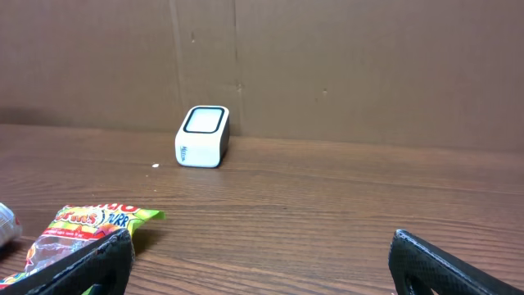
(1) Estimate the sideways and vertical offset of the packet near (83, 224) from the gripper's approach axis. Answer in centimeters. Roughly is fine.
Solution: It's 21 cm to the left and 14 cm down.
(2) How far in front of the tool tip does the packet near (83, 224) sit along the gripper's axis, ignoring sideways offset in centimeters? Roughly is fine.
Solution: Something like 17 cm.
